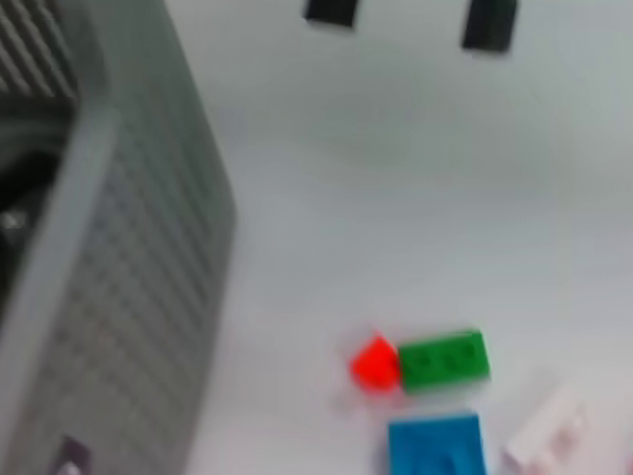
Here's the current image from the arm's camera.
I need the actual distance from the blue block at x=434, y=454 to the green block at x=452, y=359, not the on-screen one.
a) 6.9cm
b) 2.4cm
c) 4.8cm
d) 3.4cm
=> d)
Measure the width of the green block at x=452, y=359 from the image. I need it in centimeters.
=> 1.5cm
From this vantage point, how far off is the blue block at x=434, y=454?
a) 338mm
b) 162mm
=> a)
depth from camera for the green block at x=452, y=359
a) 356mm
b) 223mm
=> a)
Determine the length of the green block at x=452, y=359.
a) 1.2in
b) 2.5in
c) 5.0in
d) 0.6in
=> a)
